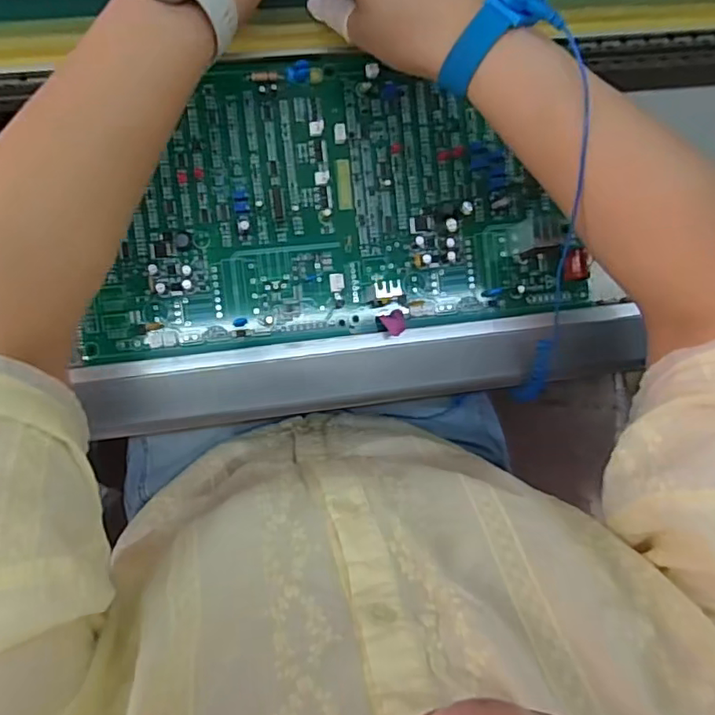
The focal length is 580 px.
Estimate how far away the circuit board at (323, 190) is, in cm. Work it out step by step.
Edge pixels: (92, 304), (560, 250)
Real span ≈ 32.3 cm
Span in pixels = sqrt((560 - 92)^2 + (304 - 250)^2) = 471 px
Distance from the camera = focal length * real span / span in pixels = 580 * 32.3 / 471 = 39.8 cm
